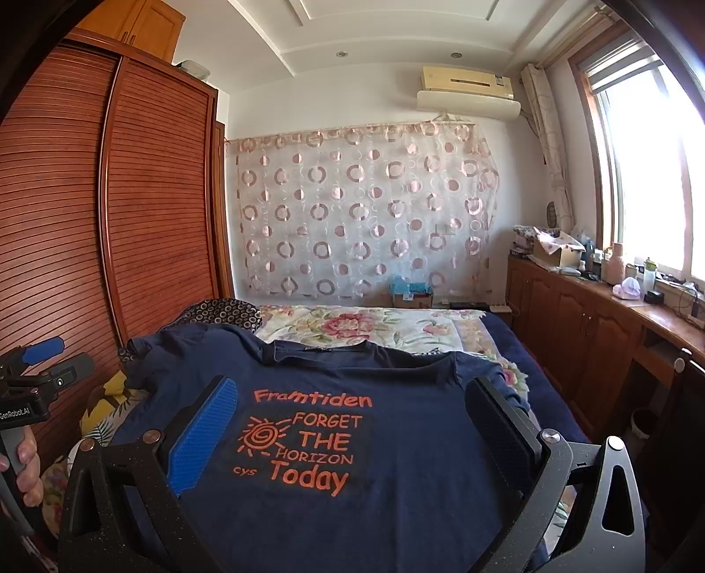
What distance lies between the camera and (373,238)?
2.141 m

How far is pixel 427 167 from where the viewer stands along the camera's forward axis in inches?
75.35

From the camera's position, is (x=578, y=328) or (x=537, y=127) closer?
(x=578, y=328)

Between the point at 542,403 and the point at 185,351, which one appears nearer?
the point at 185,351

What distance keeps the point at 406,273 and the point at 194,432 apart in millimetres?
2182

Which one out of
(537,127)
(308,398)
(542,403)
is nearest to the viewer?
(308,398)

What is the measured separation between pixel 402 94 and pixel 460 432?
2421 millimetres

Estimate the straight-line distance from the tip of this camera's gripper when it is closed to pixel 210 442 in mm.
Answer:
72

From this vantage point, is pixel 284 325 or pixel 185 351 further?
pixel 284 325

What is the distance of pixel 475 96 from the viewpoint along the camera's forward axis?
147.0cm

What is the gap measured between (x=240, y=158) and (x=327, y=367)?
235.6cm

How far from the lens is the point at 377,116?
1.860m

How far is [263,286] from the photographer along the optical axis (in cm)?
239.1

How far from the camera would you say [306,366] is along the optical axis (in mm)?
490

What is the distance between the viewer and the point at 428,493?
0.222 m

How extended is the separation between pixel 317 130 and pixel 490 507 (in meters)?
2.458

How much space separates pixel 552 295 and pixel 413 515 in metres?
1.701

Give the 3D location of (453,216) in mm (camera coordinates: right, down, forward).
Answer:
(829, -684, 1986)

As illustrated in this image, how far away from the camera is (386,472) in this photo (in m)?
0.259

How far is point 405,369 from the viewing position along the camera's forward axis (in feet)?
1.467

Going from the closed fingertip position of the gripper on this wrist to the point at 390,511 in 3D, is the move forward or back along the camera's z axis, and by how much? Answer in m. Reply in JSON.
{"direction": "forward", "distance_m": 0.077}

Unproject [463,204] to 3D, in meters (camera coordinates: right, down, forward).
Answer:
(0.909, -0.785, 1.945)

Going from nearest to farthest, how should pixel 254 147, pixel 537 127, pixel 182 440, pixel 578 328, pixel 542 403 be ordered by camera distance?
1. pixel 182 440
2. pixel 542 403
3. pixel 578 328
4. pixel 537 127
5. pixel 254 147

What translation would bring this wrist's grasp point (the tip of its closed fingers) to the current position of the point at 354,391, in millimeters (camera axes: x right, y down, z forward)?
(7, 104, 286)

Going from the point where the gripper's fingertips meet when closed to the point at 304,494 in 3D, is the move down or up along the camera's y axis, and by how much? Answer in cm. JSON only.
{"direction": "down", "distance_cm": 16.5}

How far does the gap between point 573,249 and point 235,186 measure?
2.714 meters

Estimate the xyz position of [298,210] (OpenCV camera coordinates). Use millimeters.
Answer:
(-428, -768, 2157)
